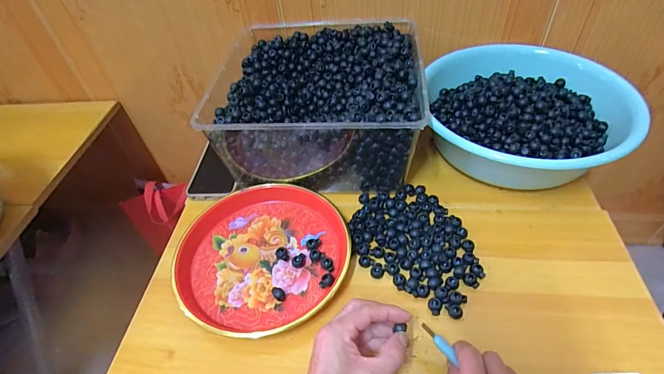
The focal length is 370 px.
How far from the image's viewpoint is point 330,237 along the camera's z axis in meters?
0.494

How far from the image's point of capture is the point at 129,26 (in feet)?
2.087

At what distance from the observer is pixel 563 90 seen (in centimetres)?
56.4

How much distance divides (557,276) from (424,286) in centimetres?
15.5

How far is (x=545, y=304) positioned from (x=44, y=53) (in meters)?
0.880

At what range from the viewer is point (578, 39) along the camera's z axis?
581mm

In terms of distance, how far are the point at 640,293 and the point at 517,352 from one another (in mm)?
156

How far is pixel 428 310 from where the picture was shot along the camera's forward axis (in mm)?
421

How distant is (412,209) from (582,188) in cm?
24.0

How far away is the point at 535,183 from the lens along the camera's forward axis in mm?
516

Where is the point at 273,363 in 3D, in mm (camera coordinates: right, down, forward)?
(-63, 189, 398)

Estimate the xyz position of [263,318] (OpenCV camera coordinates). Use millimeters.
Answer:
(-79, 151, 426)

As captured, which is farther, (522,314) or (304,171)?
(304,171)

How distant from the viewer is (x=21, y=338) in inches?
30.82

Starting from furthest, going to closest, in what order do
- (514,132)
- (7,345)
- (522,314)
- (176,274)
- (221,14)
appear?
(7,345)
(221,14)
(514,132)
(176,274)
(522,314)

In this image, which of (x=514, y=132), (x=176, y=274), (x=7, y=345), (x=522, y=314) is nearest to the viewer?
(x=522, y=314)

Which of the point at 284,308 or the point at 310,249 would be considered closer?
the point at 284,308

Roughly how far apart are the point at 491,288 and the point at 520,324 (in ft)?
0.153

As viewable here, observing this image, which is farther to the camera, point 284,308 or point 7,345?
point 7,345

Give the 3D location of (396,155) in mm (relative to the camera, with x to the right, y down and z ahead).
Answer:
(83, -40, 477)

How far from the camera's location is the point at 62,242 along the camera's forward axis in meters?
0.904

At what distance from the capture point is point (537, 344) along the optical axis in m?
0.392

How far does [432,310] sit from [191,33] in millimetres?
580
